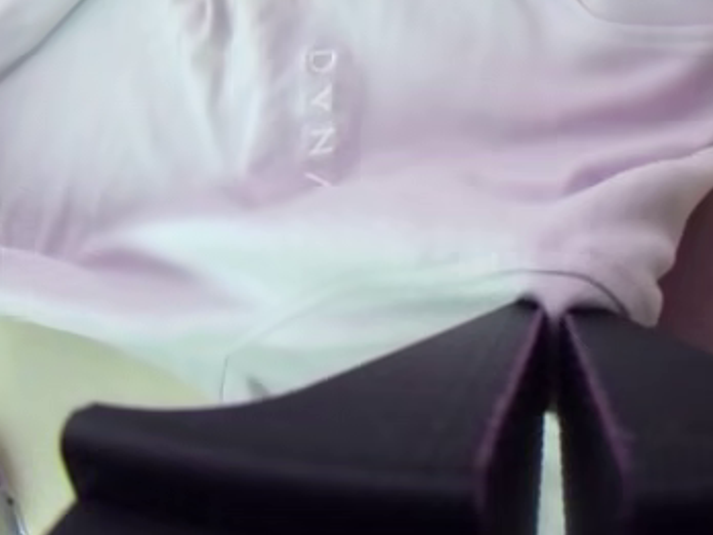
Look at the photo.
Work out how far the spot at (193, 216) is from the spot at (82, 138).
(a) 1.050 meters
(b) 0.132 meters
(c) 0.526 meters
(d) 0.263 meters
(b)
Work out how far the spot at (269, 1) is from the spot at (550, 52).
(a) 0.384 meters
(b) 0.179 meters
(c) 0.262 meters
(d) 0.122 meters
(d)
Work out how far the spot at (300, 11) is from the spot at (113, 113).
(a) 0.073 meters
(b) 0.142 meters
(b)
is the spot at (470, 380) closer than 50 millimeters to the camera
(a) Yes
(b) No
(b)
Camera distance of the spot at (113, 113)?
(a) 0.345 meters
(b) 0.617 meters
(a)
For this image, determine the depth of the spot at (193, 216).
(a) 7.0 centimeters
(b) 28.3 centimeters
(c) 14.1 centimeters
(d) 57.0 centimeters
(b)
